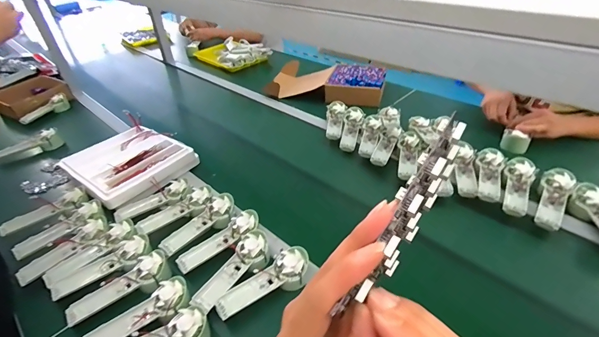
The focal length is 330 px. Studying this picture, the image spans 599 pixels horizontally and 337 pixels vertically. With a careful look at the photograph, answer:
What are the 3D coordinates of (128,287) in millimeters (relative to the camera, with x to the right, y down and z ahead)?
(-317, 220, 624)

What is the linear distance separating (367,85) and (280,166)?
414mm

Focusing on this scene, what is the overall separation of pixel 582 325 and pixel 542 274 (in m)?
0.085

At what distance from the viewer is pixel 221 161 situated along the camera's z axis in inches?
53.20

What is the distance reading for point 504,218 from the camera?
71.7 centimetres

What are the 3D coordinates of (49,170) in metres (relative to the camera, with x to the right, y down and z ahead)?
(-0.735, 0.006, 0.984)

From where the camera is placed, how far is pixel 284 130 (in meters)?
1.730

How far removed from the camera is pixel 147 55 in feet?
5.921

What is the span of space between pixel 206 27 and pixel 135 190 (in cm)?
138.5

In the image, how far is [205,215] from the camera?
741 mm

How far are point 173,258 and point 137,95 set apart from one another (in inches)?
63.49

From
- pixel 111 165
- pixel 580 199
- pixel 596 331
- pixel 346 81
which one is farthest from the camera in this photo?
pixel 346 81

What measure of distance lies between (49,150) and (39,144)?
30 mm

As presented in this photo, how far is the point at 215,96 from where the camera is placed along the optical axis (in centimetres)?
173.3

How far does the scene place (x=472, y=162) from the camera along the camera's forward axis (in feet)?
2.659

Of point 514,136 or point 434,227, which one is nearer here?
point 434,227

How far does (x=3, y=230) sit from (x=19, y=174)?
39.8 cm

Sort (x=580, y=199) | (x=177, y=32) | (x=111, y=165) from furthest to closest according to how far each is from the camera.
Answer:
(x=177, y=32) → (x=111, y=165) → (x=580, y=199)

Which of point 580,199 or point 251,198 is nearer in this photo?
point 580,199

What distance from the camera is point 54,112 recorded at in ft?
4.203

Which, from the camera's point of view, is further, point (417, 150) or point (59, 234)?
point (417, 150)

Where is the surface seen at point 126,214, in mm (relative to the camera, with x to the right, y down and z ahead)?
(-399, 105, 774)

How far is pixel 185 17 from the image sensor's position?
178.7 centimetres
